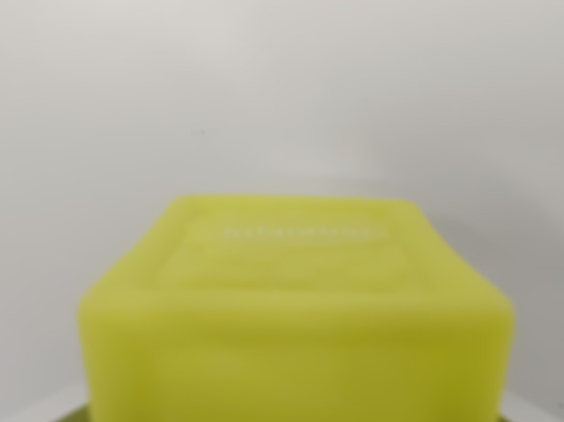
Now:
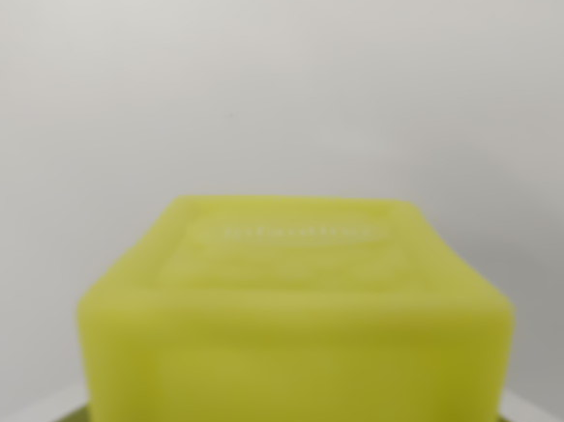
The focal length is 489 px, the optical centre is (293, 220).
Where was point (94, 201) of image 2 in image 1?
[2, 256]
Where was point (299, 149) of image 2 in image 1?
[302, 181]
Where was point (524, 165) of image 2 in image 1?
out of view
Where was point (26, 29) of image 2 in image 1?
out of view
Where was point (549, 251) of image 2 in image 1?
out of view
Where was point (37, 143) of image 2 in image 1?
out of view
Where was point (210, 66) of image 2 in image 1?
[167, 58]
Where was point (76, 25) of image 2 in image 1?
out of view
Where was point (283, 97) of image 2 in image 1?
[279, 104]
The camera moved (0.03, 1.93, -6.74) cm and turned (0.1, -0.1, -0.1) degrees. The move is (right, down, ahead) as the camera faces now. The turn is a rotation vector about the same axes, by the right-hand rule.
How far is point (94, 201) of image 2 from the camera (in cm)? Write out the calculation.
Same point in image 1: (2, 256)
Lens distortion: small
Corrected for the turn = (2, 256) rotated by (-0.1, 0.1, 0.1) degrees = (3, 256)
Parallax in x = 3 - 94 = -91 px
Pixels from centre = 3 - 293 = -290 px
Depth = (focal length * move right - pixels from centre * move ahead) / parallax = (489 * 0.03 - (-290) * (-6.74)) / (-91) = (14.67 - 1954.6) / (-91) = -1939.93 / (-91) = 21.3 cm
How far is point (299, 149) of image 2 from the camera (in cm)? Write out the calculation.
Same point in image 1: (302, 181)
Lens distortion: small
Corrected for the turn = (302, 181) rotated by (-0.1, 0.1, 0.1) degrees = (303, 182)
Parallax in y = 182 - 149 = 33 px
Pixels from centre = 182 - 220 = -38 px
Depth = (focal length * move down - pixels from centre * move ahead) / parallax = (489 * 1.93 - (-38) * (-6.74)) / 33 = (943.77 - 256.12) / 33 = 687.65 / 33 = 20.8 cm
